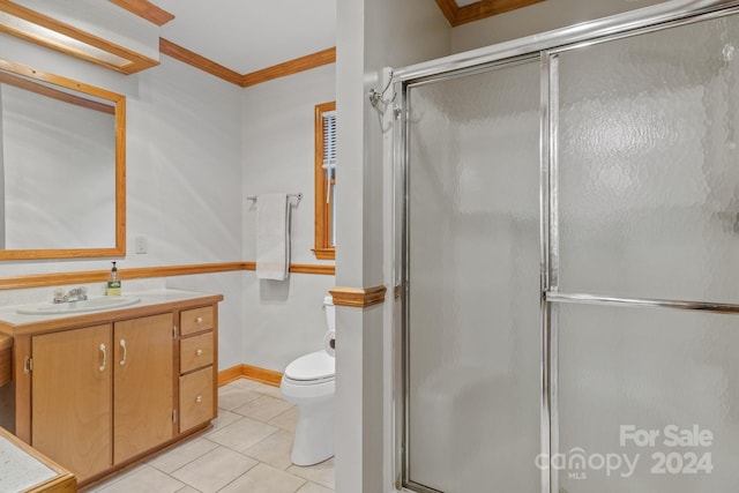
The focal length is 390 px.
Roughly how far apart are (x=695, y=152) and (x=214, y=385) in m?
2.59

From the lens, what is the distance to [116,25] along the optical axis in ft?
6.86

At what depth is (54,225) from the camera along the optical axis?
2.11 metres

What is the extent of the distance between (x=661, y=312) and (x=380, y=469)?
4.04 ft

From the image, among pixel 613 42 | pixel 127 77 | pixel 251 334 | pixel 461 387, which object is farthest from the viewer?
pixel 251 334

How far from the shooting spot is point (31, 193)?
6.66 ft

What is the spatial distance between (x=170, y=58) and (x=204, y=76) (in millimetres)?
276

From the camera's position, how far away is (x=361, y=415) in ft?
4.91

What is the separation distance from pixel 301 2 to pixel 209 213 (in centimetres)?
160

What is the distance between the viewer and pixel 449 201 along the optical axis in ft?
5.48

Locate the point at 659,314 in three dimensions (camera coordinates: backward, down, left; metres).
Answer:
(-1.36, 0.24, -1.02)

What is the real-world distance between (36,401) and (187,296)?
2.86 ft

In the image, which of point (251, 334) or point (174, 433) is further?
point (251, 334)

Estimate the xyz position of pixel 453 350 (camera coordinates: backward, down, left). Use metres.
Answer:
(-1.67, 0.44, -0.36)

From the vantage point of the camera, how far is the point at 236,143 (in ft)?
10.5

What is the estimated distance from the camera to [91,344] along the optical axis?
1.78m

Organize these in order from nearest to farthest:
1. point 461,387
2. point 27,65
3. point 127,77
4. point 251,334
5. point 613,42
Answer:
point 613,42, point 461,387, point 27,65, point 127,77, point 251,334

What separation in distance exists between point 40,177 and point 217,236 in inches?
45.3

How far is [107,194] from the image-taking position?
2.34m

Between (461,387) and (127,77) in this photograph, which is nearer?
(461,387)

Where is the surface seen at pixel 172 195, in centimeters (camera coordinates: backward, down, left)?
(-271, -35, 137)

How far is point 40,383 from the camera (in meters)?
1.60

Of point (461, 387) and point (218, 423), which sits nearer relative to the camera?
point (461, 387)
